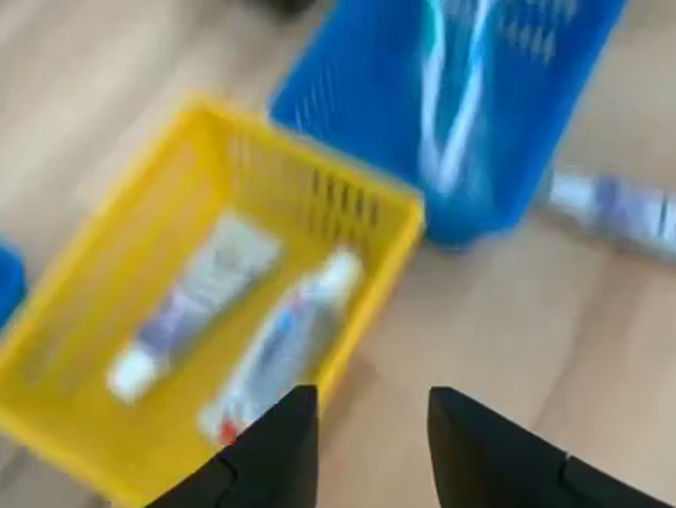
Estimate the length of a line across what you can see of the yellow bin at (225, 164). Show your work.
Actual span ≈ 15.2 cm
Edge pixels: (83, 481), (319, 148)
Span in the image = √((319 - 83)² + (481 - 148)²) = 408 px
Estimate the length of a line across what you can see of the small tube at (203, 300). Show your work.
Actual span ≈ 10.0 cm
Edge pixels: (128, 402), (257, 228)
Span in the image = √((257 - 128)² + (402 - 228)²) = 217 px
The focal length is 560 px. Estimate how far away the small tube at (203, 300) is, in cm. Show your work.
Distance = focal length · actual span / span in the image = 560 · 10.0 / 217 = 25.8 cm
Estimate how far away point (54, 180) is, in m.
0.288
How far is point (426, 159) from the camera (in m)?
0.260
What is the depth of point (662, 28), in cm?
32.3
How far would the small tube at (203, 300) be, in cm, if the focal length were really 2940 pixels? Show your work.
Distance = focal length · actual span / span in the image = 2940 · 10.0 / 217 = 135.5 cm
